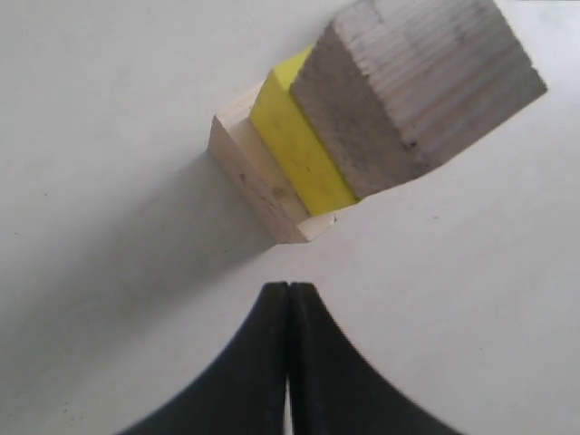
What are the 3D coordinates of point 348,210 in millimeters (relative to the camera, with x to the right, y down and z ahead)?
(43, 10, 315)

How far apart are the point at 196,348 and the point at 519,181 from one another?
10.60 inches

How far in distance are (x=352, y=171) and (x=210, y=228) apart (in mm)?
155

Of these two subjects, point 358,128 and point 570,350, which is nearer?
point 358,128

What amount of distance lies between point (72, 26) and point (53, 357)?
8.03 inches

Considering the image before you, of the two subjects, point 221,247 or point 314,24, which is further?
point 314,24

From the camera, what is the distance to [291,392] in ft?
0.337

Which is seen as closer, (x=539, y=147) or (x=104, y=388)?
(x=104, y=388)

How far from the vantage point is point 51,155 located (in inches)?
10.86

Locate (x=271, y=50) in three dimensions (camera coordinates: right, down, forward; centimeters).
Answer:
(-1.2, -10.4, 31.6)

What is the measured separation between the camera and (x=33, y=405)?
0.846ft

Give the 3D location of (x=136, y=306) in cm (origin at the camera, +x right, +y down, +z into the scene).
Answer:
(-9.3, 6.8, 27.6)

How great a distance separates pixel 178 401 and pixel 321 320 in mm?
37

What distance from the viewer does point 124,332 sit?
27.3 centimetres

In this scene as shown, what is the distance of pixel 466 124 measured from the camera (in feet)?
0.407

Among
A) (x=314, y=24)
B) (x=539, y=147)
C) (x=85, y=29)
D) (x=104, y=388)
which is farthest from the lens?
(x=539, y=147)

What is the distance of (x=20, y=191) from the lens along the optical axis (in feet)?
0.885

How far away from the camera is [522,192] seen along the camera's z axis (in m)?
0.349

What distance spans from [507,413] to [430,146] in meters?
0.290

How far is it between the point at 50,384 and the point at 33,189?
11.5cm

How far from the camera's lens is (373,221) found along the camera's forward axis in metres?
0.318

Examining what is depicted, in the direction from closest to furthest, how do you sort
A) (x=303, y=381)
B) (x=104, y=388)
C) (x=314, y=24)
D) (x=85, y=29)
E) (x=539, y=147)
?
(x=303, y=381) → (x=104, y=388) → (x=85, y=29) → (x=314, y=24) → (x=539, y=147)

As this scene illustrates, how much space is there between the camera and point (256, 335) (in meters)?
0.088
